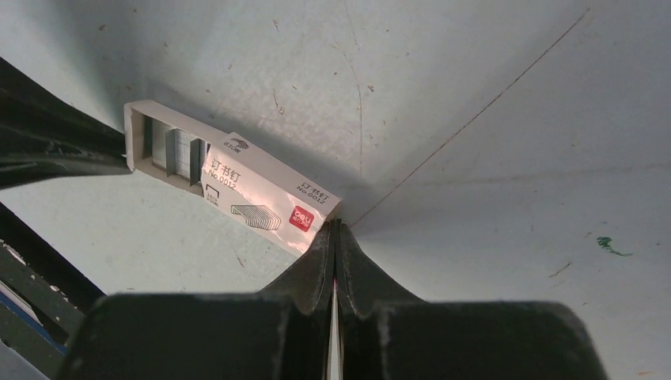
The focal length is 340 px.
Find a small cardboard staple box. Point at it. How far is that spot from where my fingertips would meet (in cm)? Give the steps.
Where the fingertips would meet: at (334, 228), depth: about 14.9 cm
Small cardboard staple box: at (257, 190), depth: about 13.3 cm
Forward = object depth - fingertip depth = 13.3 - 14.9 = -1.6 cm
Right of the fingertips: about -3.0 cm
Down from the fingertips: about -1.7 cm
Straight-line distance = sqrt(forward^2 + right^2 + down^2) = sqrt((-1.6)^2 + (-3.0)^2 + (-1.7)^2) = 3.8 cm
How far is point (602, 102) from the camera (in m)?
0.104
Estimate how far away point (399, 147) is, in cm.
12.9
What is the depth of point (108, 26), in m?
0.144
